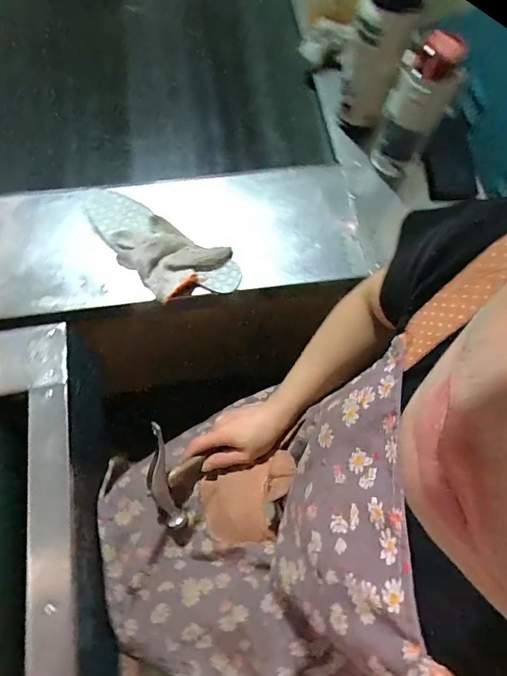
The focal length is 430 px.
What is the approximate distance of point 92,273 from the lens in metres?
0.617

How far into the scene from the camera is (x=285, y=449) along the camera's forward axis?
51.1cm

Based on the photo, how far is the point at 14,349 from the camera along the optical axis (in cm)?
55.1

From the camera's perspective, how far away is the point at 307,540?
381mm

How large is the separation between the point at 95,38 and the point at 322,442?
94.0cm

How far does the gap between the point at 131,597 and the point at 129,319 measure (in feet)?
1.196

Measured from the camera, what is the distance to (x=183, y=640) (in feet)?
1.712

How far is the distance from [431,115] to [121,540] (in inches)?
27.76

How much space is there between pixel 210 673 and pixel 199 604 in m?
0.074

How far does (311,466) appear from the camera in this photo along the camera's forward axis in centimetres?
40.2

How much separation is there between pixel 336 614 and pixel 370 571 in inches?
2.61

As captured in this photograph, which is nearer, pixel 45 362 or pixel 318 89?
pixel 45 362

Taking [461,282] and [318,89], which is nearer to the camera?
[461,282]

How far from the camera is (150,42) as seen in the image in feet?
2.667

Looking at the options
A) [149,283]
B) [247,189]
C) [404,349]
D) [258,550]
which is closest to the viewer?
[404,349]

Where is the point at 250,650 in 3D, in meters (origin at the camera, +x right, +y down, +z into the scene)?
(-0.004, 0.376, 0.518)

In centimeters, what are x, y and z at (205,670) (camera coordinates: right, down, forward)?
(-5.8, 39.8, 51.4)

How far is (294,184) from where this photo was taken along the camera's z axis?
67.6 cm

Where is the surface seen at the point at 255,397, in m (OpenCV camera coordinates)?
(0.003, 0.094, 0.675)

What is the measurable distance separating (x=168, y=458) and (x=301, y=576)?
0.280 m

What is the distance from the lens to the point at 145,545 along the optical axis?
0.560m

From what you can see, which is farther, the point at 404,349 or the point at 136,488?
the point at 136,488

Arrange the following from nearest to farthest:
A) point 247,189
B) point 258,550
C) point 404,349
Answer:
1. point 404,349
2. point 258,550
3. point 247,189
